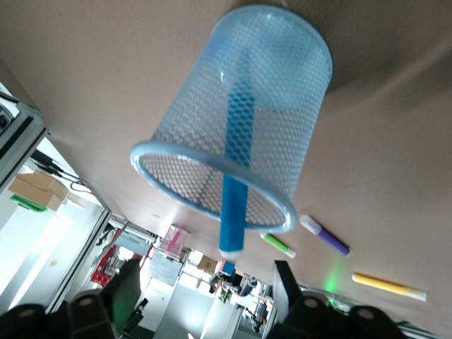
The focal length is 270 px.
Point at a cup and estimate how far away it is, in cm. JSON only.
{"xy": [268, 92], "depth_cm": 11.9}
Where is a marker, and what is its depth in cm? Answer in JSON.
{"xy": [234, 210], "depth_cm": 13.8}
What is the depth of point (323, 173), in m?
0.272
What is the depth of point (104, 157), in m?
0.549
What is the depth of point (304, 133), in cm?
13.0
